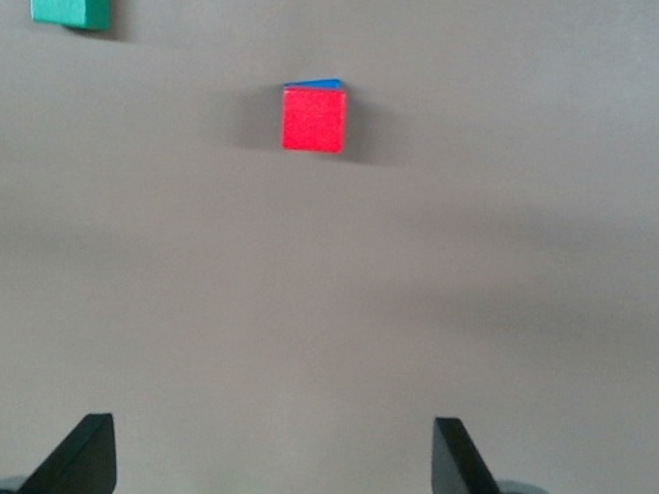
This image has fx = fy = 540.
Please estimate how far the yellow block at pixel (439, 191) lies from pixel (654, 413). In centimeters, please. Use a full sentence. I don't see any yellow block in this image.
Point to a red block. (314, 119)
